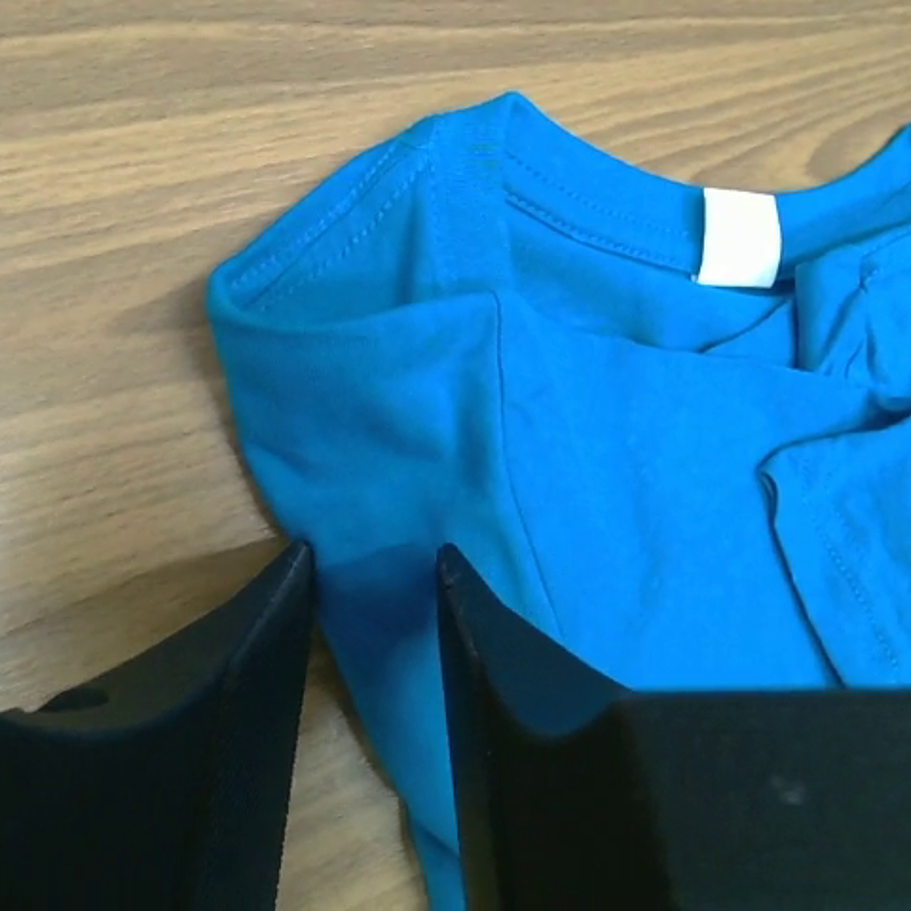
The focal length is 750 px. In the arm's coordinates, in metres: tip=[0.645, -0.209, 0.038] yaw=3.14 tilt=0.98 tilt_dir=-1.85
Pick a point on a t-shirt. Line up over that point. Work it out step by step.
T-shirt: at (727, 488)
Spot straight below the gripper: (369, 558)
Offset right in the picture ~ 0.096 m
Offset up in the picture ~ 0.014 m
Picture right, in the arm's axes = (cos(yaw), sin(yaw)) = (cos(3.14), sin(3.14)) = (-1.000, 0.002)
Picture up, in the arm's axes = (-sin(yaw), cos(yaw)) = (-0.002, -1.000)
Move = offset right * picture right + offset up * picture up = 0.096 * (-1.000, 0.002) + 0.014 * (-0.002, -1.000) = (-0.096, -0.014) m
Goal = tip + move = (0.645, -0.209) + (-0.096, -0.014) = (0.549, -0.223) m
Length of the move = sqrt((-0.096)**2 + (-0.014)**2) = 0.097 m
Lined up before the move (within 0.02 m)? 0.097 >= 0.02, so no
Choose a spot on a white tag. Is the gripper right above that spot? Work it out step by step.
White tag: at (741, 257)
Spot straight below the gripper: (369, 558)
Offset right in the picture ~ 0.099 m
Offset up in the picture ~ 0.072 m
Picture right, in the arm's axes = (cos(yaw), sin(yaw)) = (cos(3.14), sin(3.14)) = (-1.000, 0.002)
Picture up, in the arm's axes = (-sin(yaw), cos(yaw)) = (-0.002, -1.000)
Move = offset right * picture right + offset up * picture up = 0.099 * (-1.000, 0.002) + 0.072 * (-0.002, -1.000) = (-0.099, -0.072) m
Goal = tip + move = (0.645, -0.209) + (-0.099, -0.072) = (0.546, -0.281) m
Length of the move = sqrt((-0.099)**2 + (-0.072)**2) = 0.122 m
Lined up (within 0.02 m)? 0.122 >= 0.02, so no
